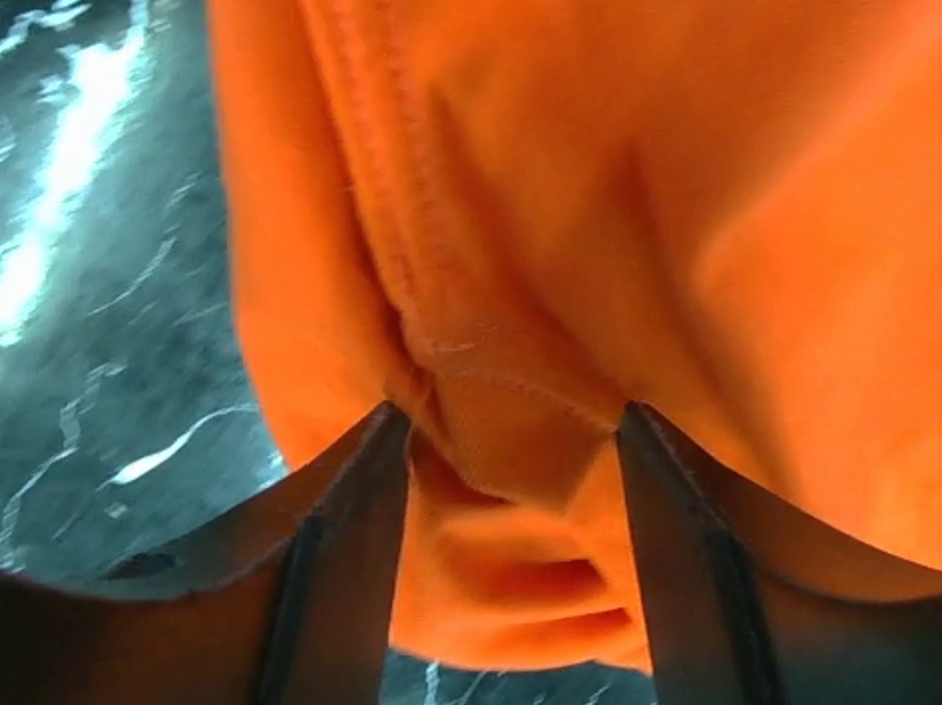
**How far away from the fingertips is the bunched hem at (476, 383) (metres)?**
0.010

